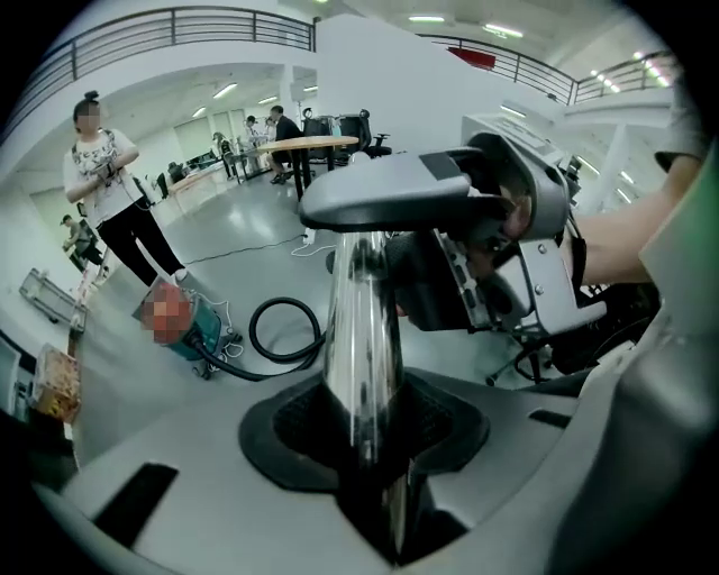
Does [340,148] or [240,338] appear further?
[340,148]

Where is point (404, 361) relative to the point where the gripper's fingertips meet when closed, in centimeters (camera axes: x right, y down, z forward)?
(23.4, 36.4, 74.5)

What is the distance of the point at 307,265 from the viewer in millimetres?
1277

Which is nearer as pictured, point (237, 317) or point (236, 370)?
point (236, 370)

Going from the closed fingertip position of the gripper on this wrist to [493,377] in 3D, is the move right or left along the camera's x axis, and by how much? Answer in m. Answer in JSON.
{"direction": "right", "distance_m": 0.721}

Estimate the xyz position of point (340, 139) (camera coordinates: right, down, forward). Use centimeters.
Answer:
(-17.5, -133.2, 129.3)

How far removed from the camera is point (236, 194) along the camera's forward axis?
230.5 cm

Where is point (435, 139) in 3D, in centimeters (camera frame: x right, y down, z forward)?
(148.5, -284.4, 260.0)

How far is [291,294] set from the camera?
1102 mm

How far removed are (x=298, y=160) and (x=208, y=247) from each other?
1.346m

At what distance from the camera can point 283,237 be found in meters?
1.507

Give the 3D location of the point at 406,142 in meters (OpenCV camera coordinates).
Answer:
(0.953, -2.931, 2.854)

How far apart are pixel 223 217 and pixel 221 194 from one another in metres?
1.164

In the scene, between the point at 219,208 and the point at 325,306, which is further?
the point at 219,208

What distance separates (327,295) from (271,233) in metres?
0.993

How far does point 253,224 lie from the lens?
1.673 metres

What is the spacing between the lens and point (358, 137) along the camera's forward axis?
2.643m

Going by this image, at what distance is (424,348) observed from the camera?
899 mm

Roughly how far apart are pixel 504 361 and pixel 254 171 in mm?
4968

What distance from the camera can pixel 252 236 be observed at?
1515 millimetres

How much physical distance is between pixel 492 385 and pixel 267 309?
4.640 feet

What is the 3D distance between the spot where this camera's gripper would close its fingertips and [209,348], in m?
1.032

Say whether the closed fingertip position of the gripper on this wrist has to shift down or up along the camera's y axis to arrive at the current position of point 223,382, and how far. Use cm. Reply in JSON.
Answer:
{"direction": "down", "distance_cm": 48.4}

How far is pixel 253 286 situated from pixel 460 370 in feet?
4.742

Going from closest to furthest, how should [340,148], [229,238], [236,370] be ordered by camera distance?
[236,370], [229,238], [340,148]

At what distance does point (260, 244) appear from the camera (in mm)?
1438

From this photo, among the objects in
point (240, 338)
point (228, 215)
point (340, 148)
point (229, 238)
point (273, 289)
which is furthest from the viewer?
point (340, 148)
